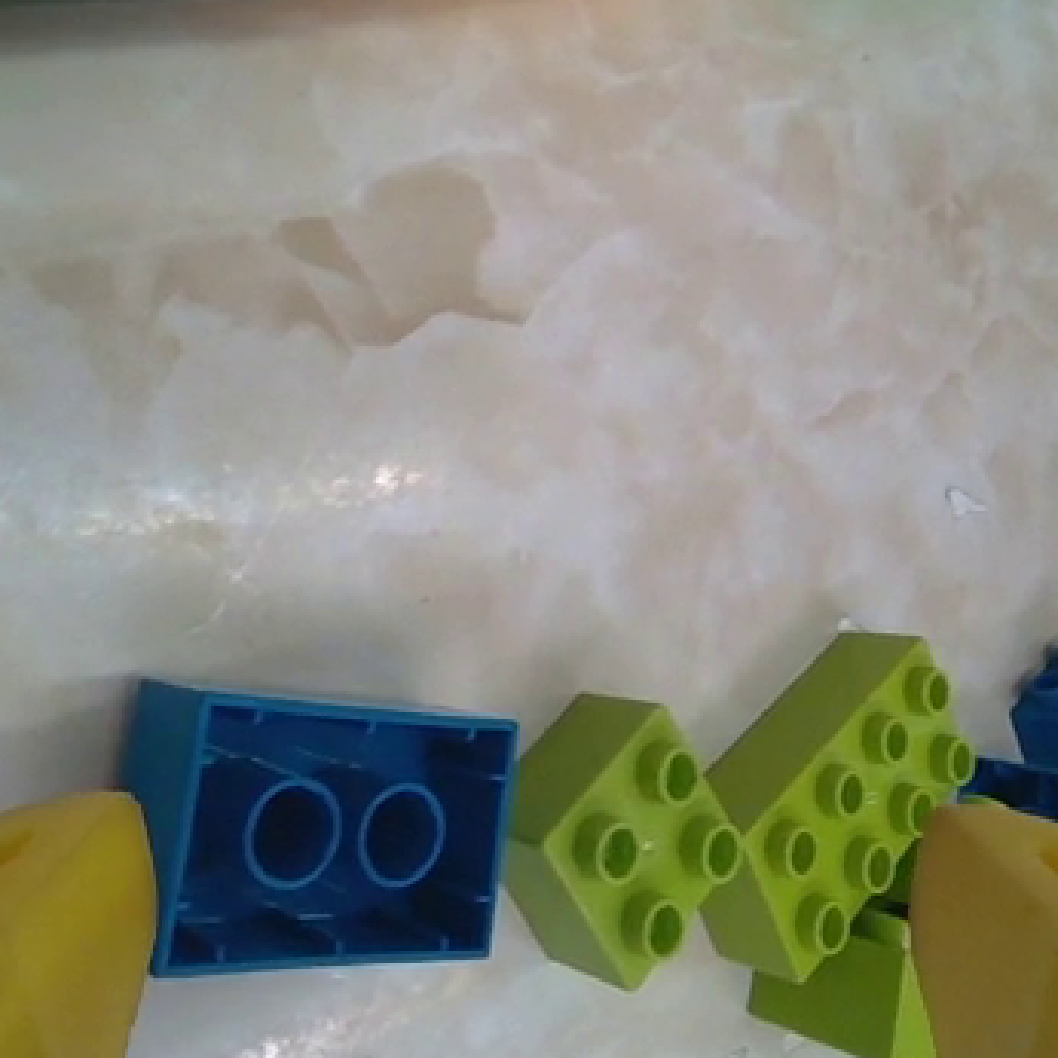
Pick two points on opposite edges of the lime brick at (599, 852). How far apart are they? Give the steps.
Physical size ≈ 3.6 cm
Opposite edges: (530, 921), (695, 757)
Size in pixels = √((695 − 530)² + (921 − 757)²) = 233 px
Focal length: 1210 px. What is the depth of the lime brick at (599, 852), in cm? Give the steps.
Depth = focal length × physical size / size in pixels = 1210 × 3.6 / 233 = 18.7 cm
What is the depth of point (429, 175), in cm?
19.3
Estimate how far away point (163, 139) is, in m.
0.17
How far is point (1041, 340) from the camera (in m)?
0.32
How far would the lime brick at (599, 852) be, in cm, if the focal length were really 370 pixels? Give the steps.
Depth = focal length × physical size / size in pixels = 370 × 3.6 / 233 = 5.7 cm
